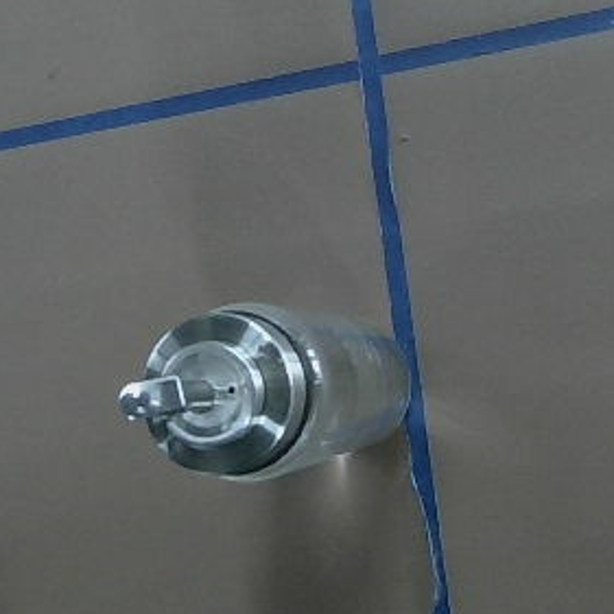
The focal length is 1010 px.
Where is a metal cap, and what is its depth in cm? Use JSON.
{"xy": [221, 392], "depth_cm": 30.9}
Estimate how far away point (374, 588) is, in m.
0.466
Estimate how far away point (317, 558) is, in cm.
47.3
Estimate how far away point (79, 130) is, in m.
0.516
